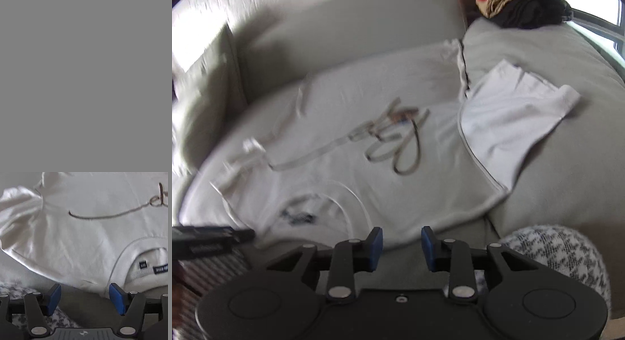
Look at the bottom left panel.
How do point (51, 213) and point (15, 196) compare, which is closer to the camera? Reply in plain English.
Between point (51, 213) and point (15, 196), the one more in the foreground is point (51, 213).
Order the white cotton T-shirt located at (103, 204) and point (97, 283) by distance to the camera: which is closest? Reply in plain English.
Weighing the white cotton T-shirt located at (103, 204) against point (97, 283) for camera distance, the nearer is point (97, 283).
Tell me how far into the scene point (52, 233) sits, measured from the camera. Use mm. Reply in plain English.
Point (52, 233) lies at roughly 231 millimetres from the camera.
How much farther off is point (109, 269) than point (114, 284) in mm? Reply in plain English.
The range offset of point (109, 269) beyond point (114, 284) is 56 millimetres.
